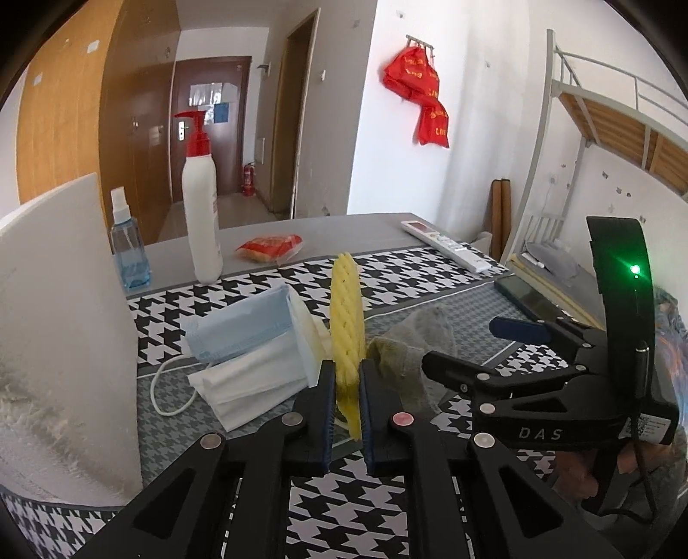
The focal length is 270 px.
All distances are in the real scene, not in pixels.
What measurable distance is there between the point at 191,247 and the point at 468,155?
189.5 centimetres

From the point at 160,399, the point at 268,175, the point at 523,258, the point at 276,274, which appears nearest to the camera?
the point at 160,399

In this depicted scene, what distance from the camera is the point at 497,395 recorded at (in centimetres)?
10.8

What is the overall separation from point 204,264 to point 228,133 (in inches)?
140.49

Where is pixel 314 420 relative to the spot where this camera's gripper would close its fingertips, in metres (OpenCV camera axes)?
(-0.010, 0.004, -0.051)

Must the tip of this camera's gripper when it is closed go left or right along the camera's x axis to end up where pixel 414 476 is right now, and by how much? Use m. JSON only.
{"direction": "right", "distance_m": 0.017}

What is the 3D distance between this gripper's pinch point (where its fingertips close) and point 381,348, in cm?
4.5

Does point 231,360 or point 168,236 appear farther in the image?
point 168,236

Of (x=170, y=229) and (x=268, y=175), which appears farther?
(x=268, y=175)

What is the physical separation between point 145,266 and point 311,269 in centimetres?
22.1

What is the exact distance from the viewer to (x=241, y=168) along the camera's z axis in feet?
10.272

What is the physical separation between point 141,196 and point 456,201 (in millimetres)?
2361

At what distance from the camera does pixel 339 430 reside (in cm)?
16.6

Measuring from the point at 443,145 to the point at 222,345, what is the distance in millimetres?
1602

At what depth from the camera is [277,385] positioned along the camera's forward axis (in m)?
0.174

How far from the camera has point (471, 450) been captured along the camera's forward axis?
6.1 centimetres

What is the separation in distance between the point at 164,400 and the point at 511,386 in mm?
228

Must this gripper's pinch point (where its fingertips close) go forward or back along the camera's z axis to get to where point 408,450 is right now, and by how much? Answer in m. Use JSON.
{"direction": "back", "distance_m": 0.064}

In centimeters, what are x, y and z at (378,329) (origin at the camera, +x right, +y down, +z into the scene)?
(3.2, 2.9, 25.6)

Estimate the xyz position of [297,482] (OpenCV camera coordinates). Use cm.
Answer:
(-2.9, 11.2, 13.2)

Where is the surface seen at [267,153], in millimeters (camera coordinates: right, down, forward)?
(-858, -1599, 2493)

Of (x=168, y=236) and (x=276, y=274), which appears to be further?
(x=168, y=236)

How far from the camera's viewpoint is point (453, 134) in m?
1.360

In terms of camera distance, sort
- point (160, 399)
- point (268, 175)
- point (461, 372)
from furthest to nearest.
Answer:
1. point (268, 175)
2. point (160, 399)
3. point (461, 372)

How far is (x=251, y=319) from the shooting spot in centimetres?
17.9

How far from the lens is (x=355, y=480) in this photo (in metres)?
0.137

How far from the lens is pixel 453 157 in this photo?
1474 millimetres
